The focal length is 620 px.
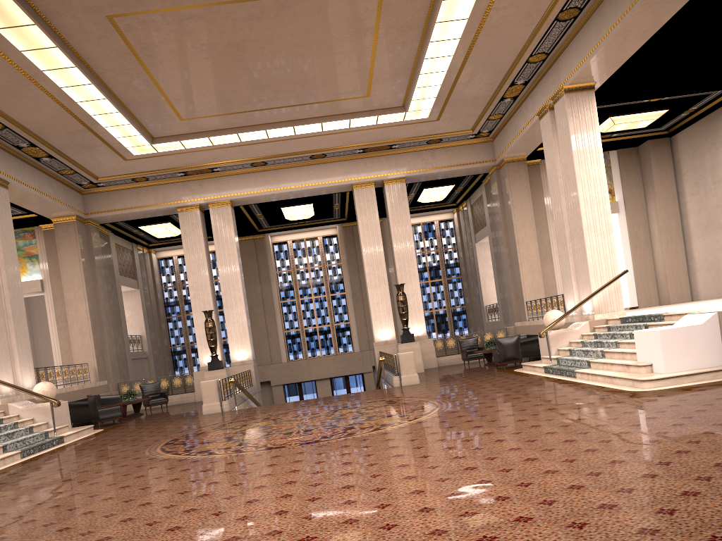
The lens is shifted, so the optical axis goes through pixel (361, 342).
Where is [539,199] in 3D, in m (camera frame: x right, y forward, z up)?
(5.93, 20.69, 4.76)

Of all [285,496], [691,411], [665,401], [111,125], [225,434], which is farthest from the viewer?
[111,125]

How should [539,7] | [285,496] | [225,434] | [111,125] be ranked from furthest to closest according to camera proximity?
[111,125] > [539,7] > [225,434] > [285,496]

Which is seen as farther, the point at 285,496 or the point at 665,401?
the point at 665,401

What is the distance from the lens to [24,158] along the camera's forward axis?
53.3 feet

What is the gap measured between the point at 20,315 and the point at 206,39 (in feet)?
26.5

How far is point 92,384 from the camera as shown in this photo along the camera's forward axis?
18.9 m

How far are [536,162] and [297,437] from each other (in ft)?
50.1

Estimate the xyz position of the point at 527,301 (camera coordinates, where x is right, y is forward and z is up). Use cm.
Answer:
(534, 1996, 131)

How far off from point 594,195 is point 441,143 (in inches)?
289

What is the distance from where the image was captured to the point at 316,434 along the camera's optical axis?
9258 mm

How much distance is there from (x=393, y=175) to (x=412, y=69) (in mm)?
5746

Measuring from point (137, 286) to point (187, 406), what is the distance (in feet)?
28.0

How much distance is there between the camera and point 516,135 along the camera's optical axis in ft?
59.3

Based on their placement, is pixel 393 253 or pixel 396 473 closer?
pixel 396 473

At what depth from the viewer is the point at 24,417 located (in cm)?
1372

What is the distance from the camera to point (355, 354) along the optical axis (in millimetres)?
26837

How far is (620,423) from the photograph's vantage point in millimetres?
6841

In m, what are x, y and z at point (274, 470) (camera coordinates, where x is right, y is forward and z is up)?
(-0.96, 6.93, -1.43)

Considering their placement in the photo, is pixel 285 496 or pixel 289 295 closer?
pixel 285 496

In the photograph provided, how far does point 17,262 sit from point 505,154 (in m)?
14.2

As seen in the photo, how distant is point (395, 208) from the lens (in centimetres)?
2050

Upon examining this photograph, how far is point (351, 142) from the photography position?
19.1 meters
